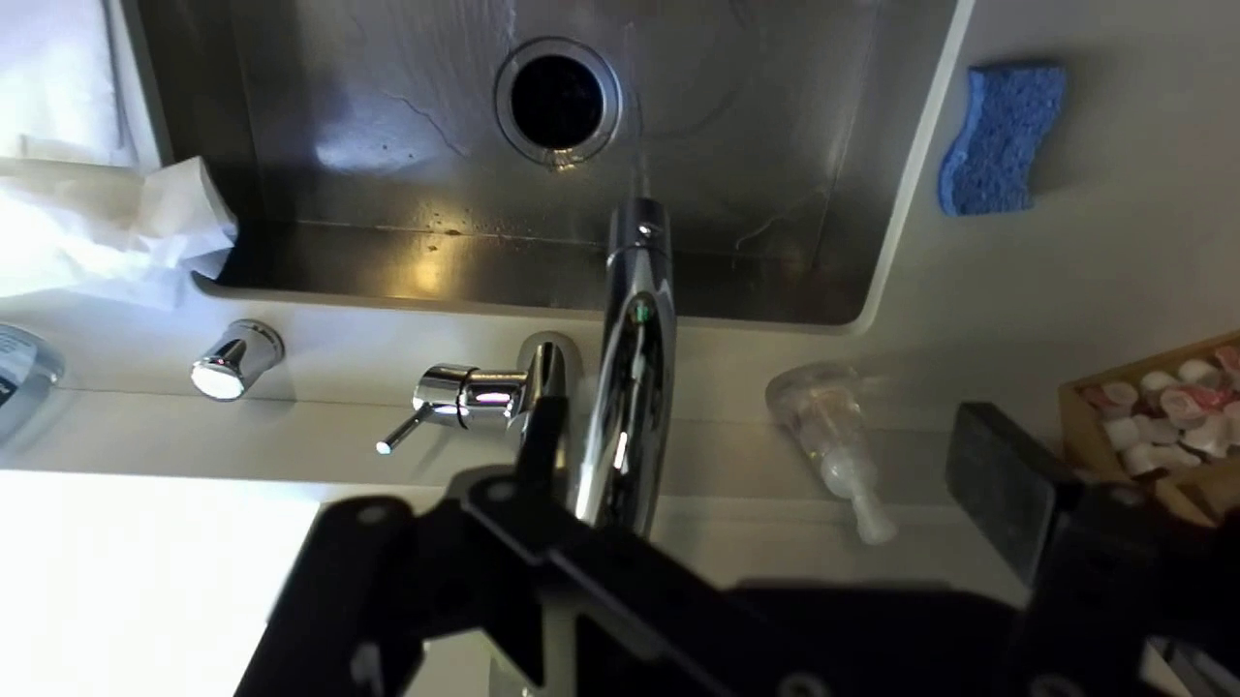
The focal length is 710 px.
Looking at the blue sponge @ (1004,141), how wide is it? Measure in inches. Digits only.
2.5
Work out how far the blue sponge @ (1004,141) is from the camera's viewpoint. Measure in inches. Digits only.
20.6
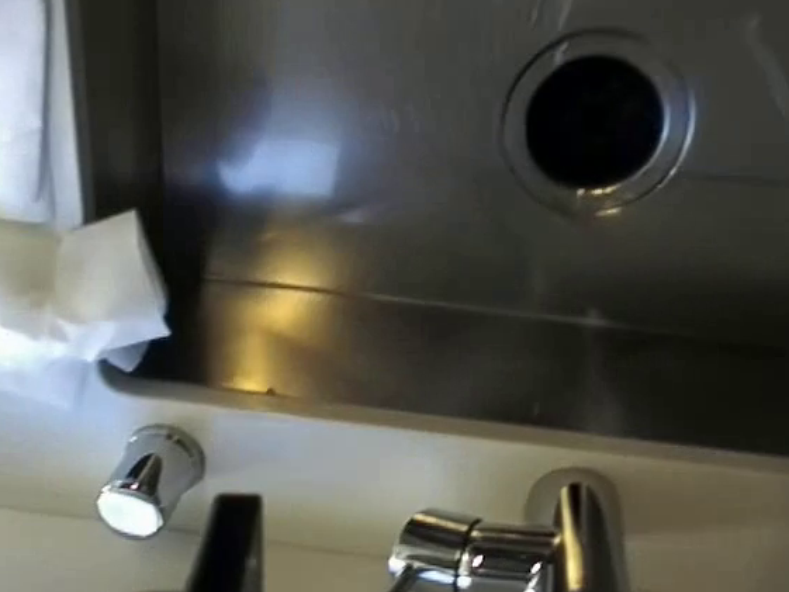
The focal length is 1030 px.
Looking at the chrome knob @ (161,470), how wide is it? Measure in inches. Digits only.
1.7
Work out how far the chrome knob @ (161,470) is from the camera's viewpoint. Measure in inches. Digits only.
23.4
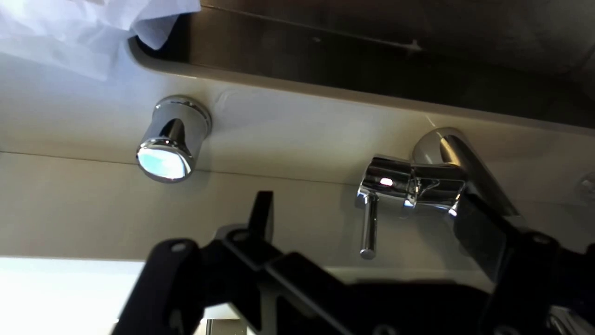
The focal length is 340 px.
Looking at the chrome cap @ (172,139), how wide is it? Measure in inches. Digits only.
1.6
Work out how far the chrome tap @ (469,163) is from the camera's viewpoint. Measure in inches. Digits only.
11.6
